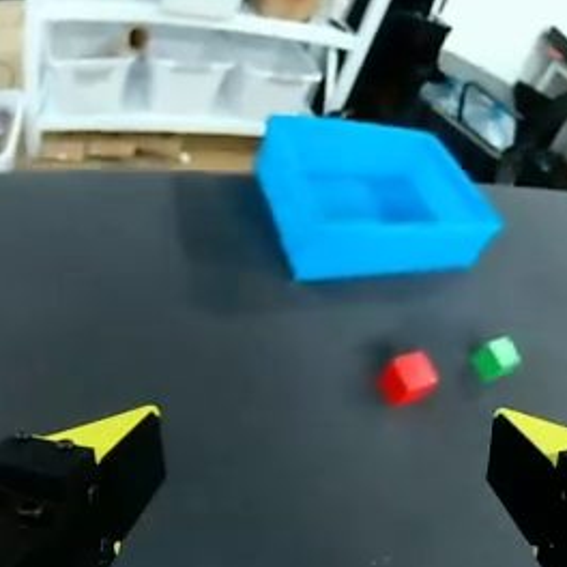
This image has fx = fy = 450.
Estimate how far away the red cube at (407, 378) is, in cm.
36.5
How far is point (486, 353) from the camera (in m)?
0.398
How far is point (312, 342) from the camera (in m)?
0.365
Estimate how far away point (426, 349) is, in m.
0.405
